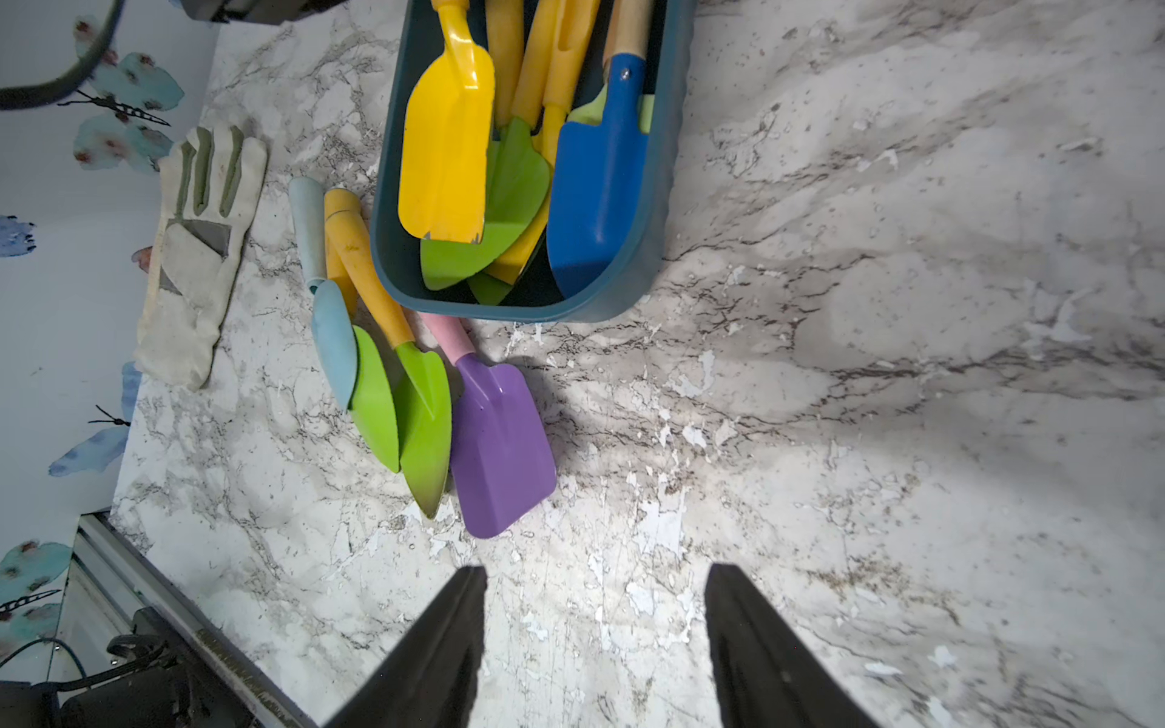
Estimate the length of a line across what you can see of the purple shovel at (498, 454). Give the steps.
Actual span ≈ 11.4 cm
Edges: (467, 334), (516, 520)
Apparent span = sqrt((516 - 467)^2 + (520 - 334)^2) = 192 px
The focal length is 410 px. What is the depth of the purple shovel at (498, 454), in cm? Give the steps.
Distance from the camera = focal length * actual span / apparent span = 410 * 11.4 / 192 = 24.3 cm
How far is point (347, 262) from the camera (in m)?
0.286
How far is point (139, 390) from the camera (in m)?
0.481
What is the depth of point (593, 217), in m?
0.218
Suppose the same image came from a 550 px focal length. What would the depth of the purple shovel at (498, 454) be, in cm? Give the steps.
Distance from the camera = focal length * actual span / apparent span = 550 * 11.4 / 192 = 32.7 cm
